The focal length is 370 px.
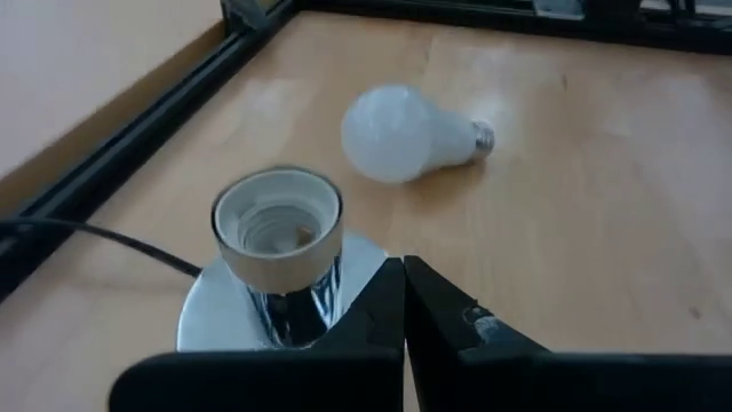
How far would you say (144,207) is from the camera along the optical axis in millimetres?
221

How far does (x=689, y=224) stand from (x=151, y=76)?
0.424m

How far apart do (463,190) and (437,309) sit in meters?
0.179

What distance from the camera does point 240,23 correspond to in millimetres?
378

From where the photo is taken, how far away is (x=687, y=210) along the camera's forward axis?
0.772 ft

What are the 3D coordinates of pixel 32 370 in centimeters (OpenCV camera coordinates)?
(-14.1, 6.8, 15.4)

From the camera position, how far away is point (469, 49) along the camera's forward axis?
0.391 meters

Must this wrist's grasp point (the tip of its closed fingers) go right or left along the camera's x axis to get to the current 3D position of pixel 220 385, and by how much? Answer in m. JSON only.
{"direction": "left", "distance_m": 0.024}

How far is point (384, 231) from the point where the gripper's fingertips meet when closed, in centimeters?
10.5

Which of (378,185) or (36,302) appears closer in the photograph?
(36,302)

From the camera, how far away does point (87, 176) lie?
217mm

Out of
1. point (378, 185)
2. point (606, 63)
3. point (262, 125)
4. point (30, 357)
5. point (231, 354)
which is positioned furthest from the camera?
point (606, 63)

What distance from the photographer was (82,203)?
211mm

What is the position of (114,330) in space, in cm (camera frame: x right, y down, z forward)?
(-11.6, 5.5, 16.8)

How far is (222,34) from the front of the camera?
1.355ft

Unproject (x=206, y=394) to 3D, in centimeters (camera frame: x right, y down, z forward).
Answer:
(-1.6, 1.8, 3.6)

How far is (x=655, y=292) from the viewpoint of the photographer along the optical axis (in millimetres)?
192

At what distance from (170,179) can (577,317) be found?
24.9 cm

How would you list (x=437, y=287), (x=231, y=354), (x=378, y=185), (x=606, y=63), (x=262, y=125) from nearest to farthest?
1. (x=231, y=354)
2. (x=437, y=287)
3. (x=378, y=185)
4. (x=262, y=125)
5. (x=606, y=63)

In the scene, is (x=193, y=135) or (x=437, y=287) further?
(x=193, y=135)

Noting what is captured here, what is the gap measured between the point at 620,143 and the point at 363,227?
21.7 centimetres

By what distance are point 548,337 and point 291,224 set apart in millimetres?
132

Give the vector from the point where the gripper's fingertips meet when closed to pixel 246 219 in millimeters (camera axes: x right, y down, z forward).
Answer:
(-52, -16, 17)

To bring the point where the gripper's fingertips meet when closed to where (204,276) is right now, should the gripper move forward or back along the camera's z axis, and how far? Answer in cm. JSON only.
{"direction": "forward", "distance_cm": 7.1}

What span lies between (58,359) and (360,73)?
298 mm

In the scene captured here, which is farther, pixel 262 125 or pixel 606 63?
pixel 606 63

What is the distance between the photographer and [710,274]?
0.201 m
